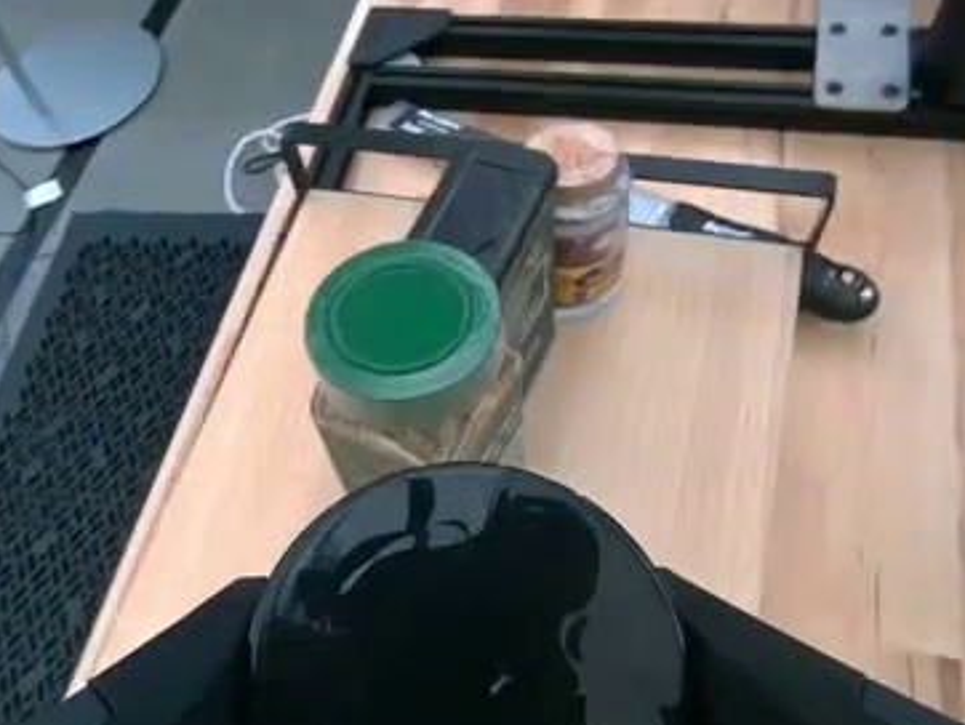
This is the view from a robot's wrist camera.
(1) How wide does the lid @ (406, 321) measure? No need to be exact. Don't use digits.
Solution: Two inches
